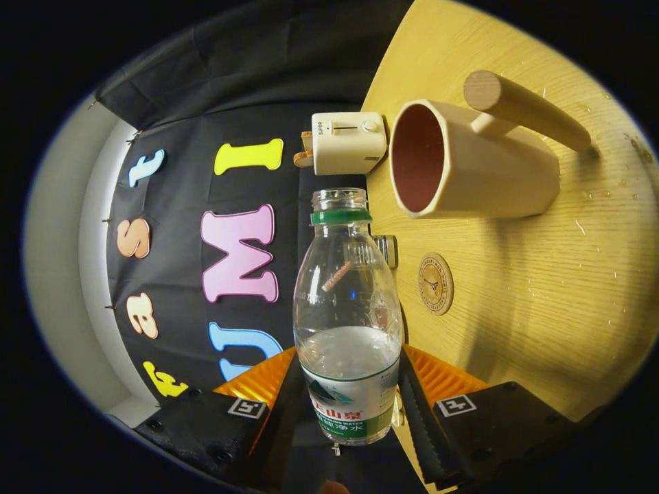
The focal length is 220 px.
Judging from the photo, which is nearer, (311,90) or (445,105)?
(445,105)

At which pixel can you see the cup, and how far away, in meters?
(471, 162), 0.077 meters

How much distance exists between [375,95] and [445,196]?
55.4 cm

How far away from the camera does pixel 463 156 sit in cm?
7.6

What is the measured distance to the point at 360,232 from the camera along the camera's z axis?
109 millimetres

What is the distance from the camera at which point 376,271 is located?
10.6cm

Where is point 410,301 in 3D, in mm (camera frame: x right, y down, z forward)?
(140, 110, 365)

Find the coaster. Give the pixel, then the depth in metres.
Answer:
(436, 283), 0.270 metres

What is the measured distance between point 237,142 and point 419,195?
35.69 inches

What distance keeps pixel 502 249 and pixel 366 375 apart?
163 millimetres

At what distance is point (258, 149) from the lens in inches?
30.46

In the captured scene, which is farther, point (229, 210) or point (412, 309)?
point (229, 210)

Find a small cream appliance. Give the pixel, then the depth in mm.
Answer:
(348, 142), 395 mm

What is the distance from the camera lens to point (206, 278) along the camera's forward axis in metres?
0.713

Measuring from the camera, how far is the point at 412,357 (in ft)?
0.367

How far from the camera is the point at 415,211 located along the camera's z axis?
0.403 ft

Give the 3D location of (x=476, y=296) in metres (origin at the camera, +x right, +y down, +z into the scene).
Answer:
(0.149, 0.058, 0.190)

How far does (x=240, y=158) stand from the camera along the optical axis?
2.524ft

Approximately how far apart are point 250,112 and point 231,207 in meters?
0.540

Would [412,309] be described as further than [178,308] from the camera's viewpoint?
No

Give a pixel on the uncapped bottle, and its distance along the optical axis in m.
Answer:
[348, 315], 0.099 m
